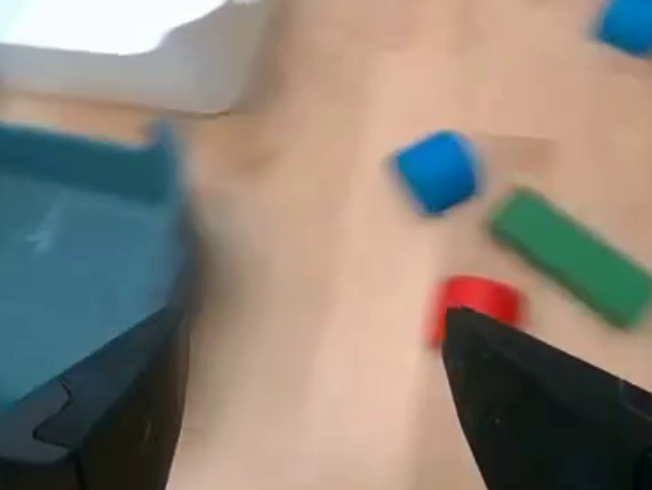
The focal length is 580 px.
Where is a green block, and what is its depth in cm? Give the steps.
Position in the image: (560, 245)
Opposite edges: (558, 279), (592, 233)
Span in the image = sqrt((592 - 558)^2 + (279 - 233)^2) = 57 px
True span ≈ 2.6 cm
Distance = focal length * true span / span in the image = 580 * 2.6 / 57 = 26.5 cm
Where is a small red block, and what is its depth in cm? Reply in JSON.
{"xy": [477, 294], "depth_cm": 24.6}
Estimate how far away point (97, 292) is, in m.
0.30
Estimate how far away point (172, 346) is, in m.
0.09
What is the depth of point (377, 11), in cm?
34.3
